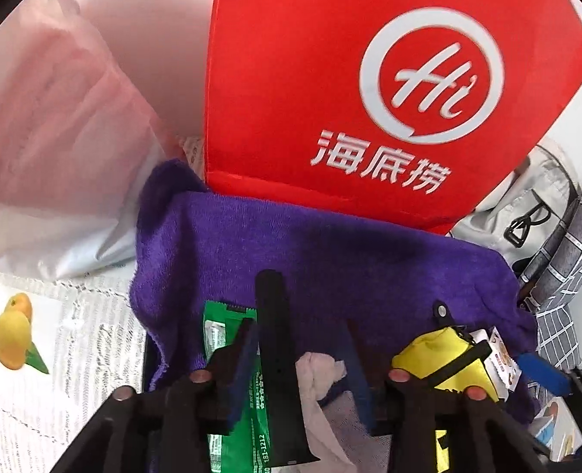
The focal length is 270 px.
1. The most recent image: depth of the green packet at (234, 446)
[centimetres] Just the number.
10.9
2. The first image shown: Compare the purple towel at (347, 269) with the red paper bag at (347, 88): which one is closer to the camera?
red paper bag
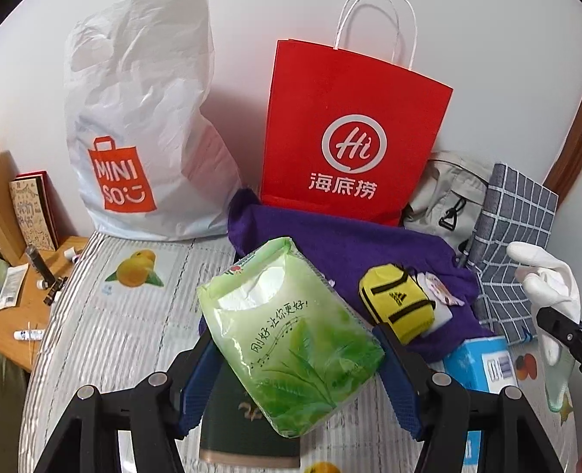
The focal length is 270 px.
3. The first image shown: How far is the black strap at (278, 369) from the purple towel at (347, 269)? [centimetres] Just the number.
9.7
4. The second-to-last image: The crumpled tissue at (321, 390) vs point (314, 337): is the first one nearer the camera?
Yes.
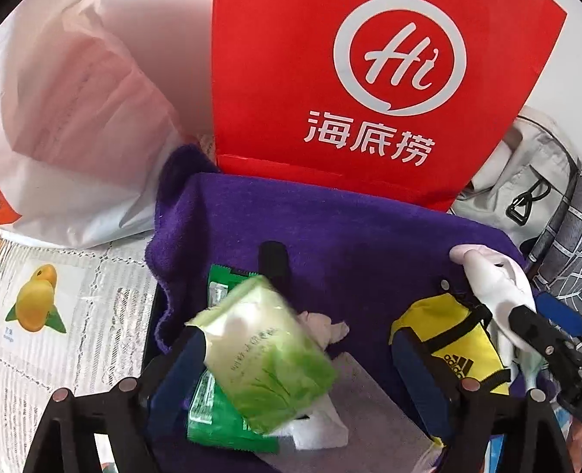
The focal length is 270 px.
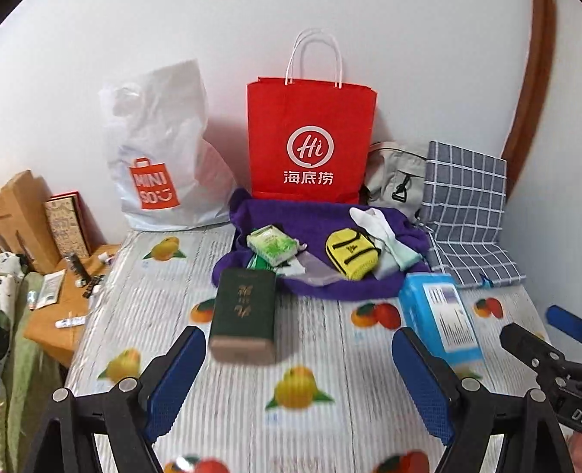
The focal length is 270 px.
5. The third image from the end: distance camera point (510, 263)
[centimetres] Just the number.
38.1
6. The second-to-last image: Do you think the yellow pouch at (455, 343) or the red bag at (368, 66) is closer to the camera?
red bag
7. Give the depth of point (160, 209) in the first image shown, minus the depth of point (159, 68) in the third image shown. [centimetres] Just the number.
-5.0
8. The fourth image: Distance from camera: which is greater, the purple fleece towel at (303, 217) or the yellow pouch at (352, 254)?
purple fleece towel
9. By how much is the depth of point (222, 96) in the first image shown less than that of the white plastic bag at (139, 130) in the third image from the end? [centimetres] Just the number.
9.4
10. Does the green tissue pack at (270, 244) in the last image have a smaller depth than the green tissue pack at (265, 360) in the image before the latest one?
No.
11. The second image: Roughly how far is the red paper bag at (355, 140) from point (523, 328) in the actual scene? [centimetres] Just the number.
42.0
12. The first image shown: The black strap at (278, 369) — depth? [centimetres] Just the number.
14.3
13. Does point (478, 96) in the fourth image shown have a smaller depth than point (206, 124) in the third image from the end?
No.
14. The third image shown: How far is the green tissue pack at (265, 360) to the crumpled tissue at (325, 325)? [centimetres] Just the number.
5.5
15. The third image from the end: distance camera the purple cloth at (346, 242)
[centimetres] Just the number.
40.1
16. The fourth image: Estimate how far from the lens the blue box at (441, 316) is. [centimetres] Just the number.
31.9
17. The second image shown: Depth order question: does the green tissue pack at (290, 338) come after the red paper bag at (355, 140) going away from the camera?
No.
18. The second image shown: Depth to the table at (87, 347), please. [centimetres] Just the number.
22.6
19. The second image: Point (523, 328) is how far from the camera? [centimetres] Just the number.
30.5
